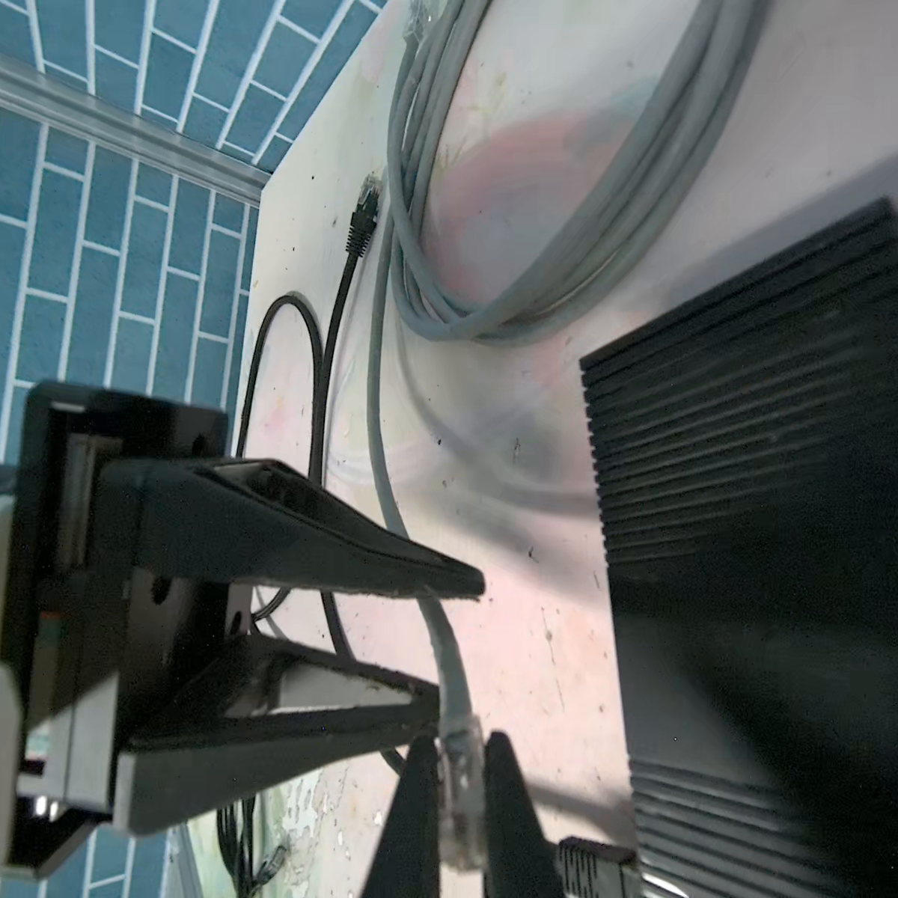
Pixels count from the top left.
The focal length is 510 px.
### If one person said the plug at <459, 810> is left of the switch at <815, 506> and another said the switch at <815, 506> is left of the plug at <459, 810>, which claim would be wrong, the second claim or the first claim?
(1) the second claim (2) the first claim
1

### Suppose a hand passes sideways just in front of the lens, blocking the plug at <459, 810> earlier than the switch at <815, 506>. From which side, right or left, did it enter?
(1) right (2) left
2

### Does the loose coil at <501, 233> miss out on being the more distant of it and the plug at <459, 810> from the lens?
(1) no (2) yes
1

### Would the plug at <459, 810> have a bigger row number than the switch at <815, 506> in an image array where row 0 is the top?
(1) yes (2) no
1

